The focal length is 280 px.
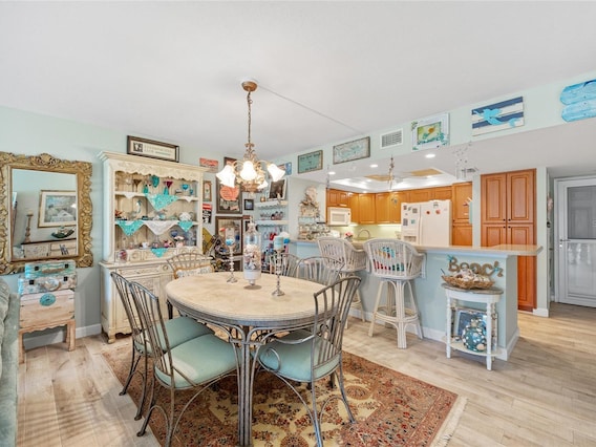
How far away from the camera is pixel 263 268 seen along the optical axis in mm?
4472

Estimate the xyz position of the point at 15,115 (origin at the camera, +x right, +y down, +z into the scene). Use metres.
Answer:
(-2.87, -1.09, 2.74)

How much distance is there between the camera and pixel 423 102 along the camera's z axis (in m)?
2.60

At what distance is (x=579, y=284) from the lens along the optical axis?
4.55 meters

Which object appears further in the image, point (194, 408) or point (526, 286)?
point (526, 286)

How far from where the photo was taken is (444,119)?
2.82 meters

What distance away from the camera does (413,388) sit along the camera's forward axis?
214cm

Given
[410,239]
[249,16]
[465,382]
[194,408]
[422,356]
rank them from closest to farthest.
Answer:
[249,16] → [194,408] → [465,382] → [422,356] → [410,239]

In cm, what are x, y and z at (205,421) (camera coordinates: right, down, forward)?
(-61, 129, 178)

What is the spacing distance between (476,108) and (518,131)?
416mm

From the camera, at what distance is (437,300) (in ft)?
10.0

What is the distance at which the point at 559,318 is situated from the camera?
3869 mm

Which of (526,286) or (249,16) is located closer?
(249,16)

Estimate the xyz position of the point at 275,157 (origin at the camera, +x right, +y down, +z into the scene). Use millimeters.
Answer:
(-389, -1112, 4662)

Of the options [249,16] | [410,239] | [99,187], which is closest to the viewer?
[249,16]

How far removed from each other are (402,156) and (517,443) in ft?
8.46

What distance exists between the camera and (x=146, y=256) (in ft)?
11.0

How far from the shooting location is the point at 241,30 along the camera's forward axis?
5.48 ft

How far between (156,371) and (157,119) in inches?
101

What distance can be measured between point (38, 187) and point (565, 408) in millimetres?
4970

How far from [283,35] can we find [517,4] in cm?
128

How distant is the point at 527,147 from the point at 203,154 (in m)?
4.04

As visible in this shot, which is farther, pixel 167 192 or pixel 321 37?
pixel 167 192
